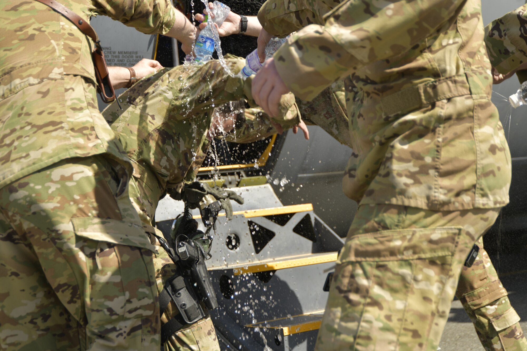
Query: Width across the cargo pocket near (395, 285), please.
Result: Around 0.22 m.
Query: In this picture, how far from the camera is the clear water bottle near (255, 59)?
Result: Around 1.90 m.
